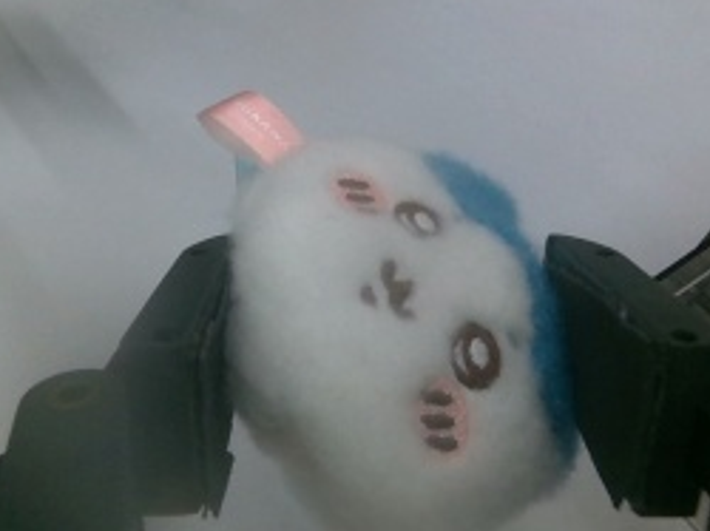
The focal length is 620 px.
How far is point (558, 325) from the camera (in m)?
0.089
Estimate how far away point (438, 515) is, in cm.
7.9
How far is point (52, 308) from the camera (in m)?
0.247
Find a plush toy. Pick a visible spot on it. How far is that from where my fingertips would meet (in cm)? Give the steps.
Where the fingertips would meet: pixel (388, 276), depth ≈ 11.2 cm
Plush toy: pixel (401, 390), depth ≈ 8.0 cm
Forward = object depth − fingertip depth = 8.0 − 11.2 = -3.2 cm
Right of the fingertips ≈ -0.1 cm
Down from the fingertips ≈ 1.3 cm
Distance = √(forward² + right² + down²) = √((-3.2)² + (-0.1)² + 1.3²) = 3.5 cm
